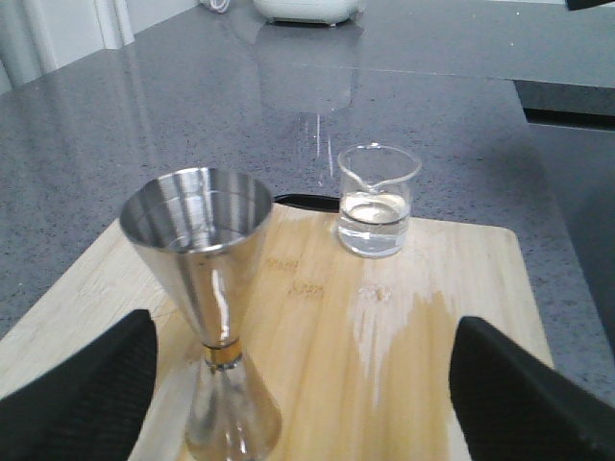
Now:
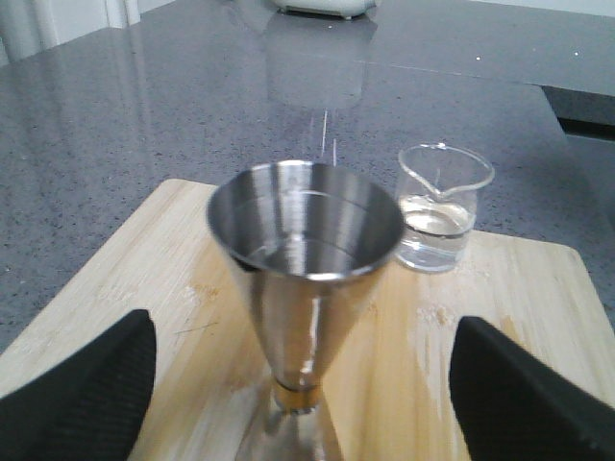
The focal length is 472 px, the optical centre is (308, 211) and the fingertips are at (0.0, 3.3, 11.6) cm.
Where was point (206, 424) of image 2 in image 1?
[166, 389]
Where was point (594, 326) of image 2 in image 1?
[517, 295]
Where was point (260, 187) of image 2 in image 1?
[168, 192]
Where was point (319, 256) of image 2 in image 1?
[221, 239]
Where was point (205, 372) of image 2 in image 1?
[168, 349]
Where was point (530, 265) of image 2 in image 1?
[468, 246]
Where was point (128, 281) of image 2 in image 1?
[107, 278]
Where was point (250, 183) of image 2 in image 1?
[158, 190]
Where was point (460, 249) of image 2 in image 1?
[399, 234]
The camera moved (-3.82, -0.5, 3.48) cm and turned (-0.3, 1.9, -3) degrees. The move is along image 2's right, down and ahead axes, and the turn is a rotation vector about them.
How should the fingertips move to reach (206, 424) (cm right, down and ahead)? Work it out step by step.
Match in image 1: (166, 389)
Lens distortion: small
Corrected for the turn = (166, 389) rotated by (0.3, -1.9, 3) degrees = (140, 380)
Parallax in x = 140 − 206 = -66 px
Pixels from centre = 140 − 308 = -168 px
Depth = (focal length × move right − pixels from centre × move ahead) ÷ parallax = (472 × (-3.82) − (-168) × 3.48) ÷ (-66) = (-1803.04 − (-584.64)) ÷ (-66) = -1218.4 ÷ (-66) = 18.5 cm
Right of the camera ≈ -3.9 cm
Down from the camera ≈ 8.2 cm
From the fingertips = (right, down, depth) − fingertips = (-3.9, 8.2, 18.5) − (0.0, 3.3, 11.6) = (-3.9, 4.9, 6.9) cm
Between the fingers? no
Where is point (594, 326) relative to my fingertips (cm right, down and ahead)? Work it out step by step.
Match in image 1: (517, 295)
Lens distortion: small
Corrected for the turn = (517, 295) rotated by (0.3, -1.9, 3) degrees = (494, 302)
Parallax in x = 494 − 594 = -100 px
Pixels from centre = 494 − 308 = 186 px
Depth = (focal length × move right − pixels from centre × move ahead) ÷ parallax = (472 × (-3.82) − 186 × 3.48) ÷ (-100) = (-1803.04 − 647.28) ÷ (-100) = -2450.32 ÷ (-100) = 24.5 cm
Right of the camera ≈ 14.7 cm
Down from the camera ≈ 5.9 cm
From the fingertips = (right, down, depth) − fingertips = (14.7, 5.9, 24.5) − (0.0, 3.3, 11.6) = (14.7, 2.6, 12.9) cm
Between the fingers? no
